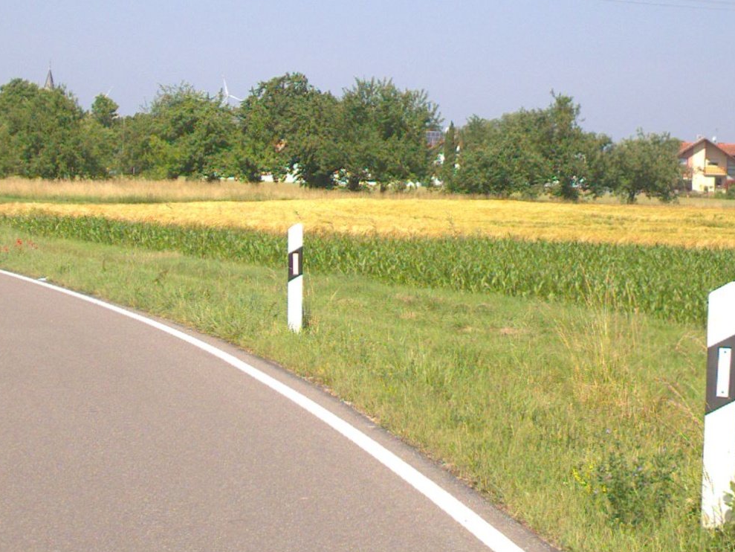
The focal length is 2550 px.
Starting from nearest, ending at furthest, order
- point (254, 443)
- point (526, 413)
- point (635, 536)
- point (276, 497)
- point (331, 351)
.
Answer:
1. point (635, 536)
2. point (276, 497)
3. point (254, 443)
4. point (526, 413)
5. point (331, 351)

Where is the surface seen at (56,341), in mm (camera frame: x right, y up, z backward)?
(-2732, -566, -22391)

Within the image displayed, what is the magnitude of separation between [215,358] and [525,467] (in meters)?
8.31

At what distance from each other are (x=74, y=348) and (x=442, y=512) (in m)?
10.5

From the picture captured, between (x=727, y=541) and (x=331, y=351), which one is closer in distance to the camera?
(x=727, y=541)

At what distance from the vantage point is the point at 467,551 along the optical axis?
10058mm

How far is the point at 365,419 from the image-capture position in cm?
1540

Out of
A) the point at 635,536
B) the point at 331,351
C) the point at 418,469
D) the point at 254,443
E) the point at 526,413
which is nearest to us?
the point at 635,536

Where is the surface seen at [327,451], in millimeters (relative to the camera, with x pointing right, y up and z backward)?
(-215, -931, -13677)

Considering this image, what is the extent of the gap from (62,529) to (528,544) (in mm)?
2003

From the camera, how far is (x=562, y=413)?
17080 mm

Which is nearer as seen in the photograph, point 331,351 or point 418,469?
point 418,469

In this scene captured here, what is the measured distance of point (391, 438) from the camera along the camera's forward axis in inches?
566

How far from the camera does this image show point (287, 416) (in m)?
15.7

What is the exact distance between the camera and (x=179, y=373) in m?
19.0

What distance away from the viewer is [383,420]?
15.7m

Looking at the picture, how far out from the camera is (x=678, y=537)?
30.9 ft

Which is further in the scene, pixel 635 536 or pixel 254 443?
pixel 254 443

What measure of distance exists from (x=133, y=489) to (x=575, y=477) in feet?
6.92

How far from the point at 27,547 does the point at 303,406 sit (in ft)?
19.7

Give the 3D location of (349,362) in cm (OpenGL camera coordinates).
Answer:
(-13, -64, -1889)

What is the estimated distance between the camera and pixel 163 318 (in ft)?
84.6

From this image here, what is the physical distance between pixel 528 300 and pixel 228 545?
3257 centimetres
